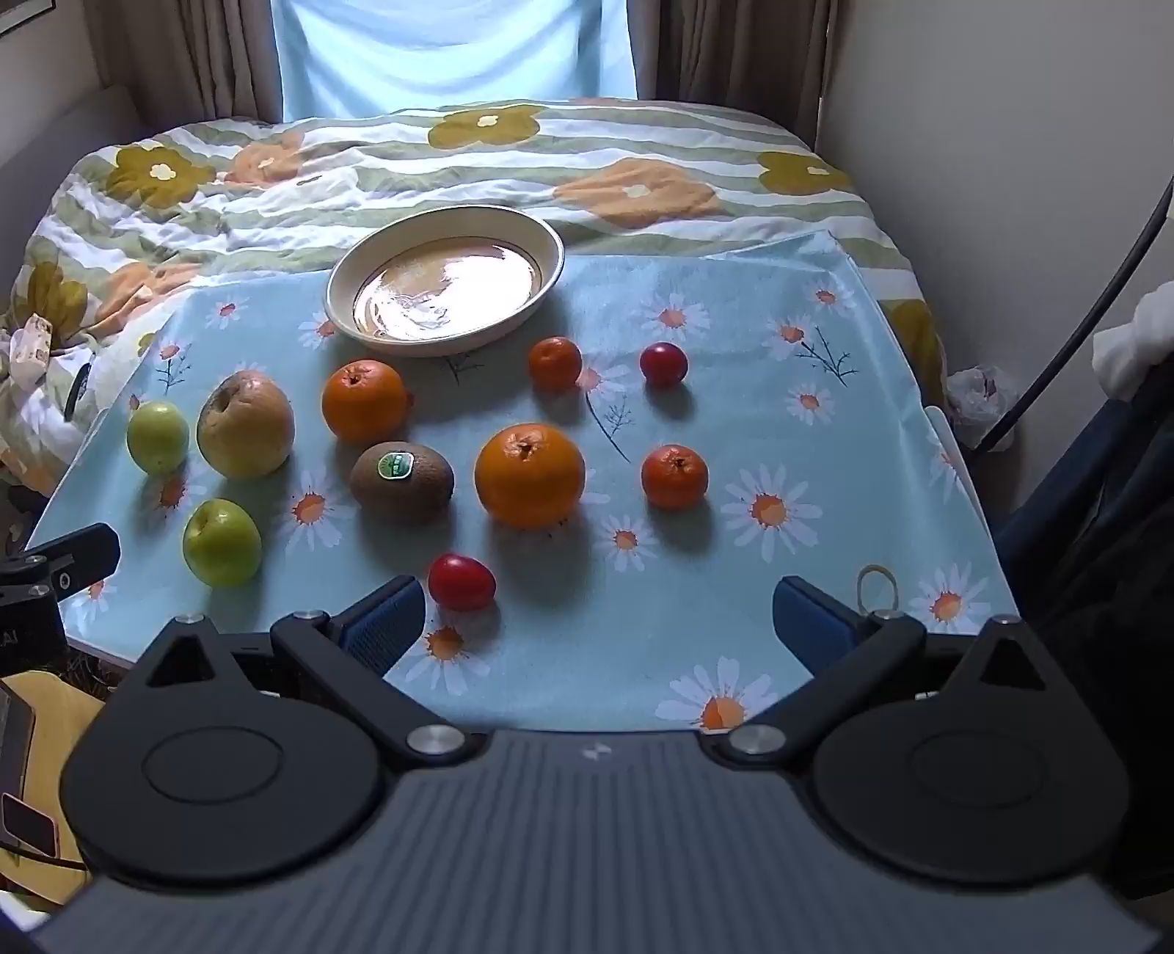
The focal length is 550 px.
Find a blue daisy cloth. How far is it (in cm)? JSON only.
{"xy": [629, 614], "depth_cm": 28.2}
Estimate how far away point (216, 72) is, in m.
1.036
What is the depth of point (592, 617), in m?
0.281
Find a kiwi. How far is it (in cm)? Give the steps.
Position in the image: (401, 481)
Endpoints: (388, 518), (416, 444)
Size in the image = √((416 - 388)² + (518 - 444)²) = 79 px
True size ≈ 4.5 cm
Distance = focal length · true size / size in the image = 550 · 4.5 / 79 = 31.3 cm
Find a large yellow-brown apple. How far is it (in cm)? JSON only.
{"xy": [246, 419], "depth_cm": 28.8}
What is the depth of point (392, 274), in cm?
44.9
